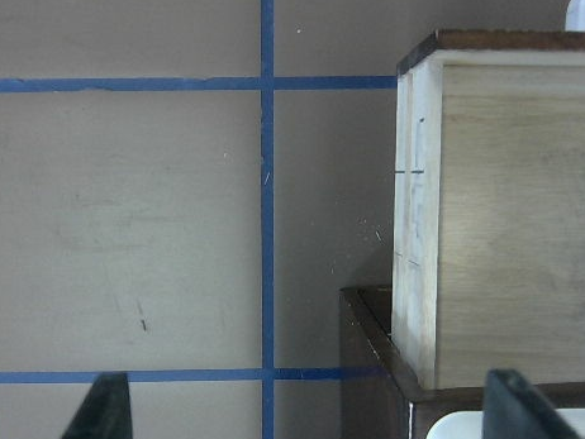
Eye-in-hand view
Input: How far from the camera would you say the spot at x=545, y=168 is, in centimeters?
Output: 34.8 cm
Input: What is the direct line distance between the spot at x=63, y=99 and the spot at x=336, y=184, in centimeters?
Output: 22.0 cm
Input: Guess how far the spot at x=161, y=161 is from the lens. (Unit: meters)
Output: 0.458 m
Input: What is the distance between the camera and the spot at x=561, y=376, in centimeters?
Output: 36.0 cm
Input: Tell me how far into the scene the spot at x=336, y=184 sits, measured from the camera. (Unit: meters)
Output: 0.468 m
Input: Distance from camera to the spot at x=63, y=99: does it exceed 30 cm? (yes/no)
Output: Yes
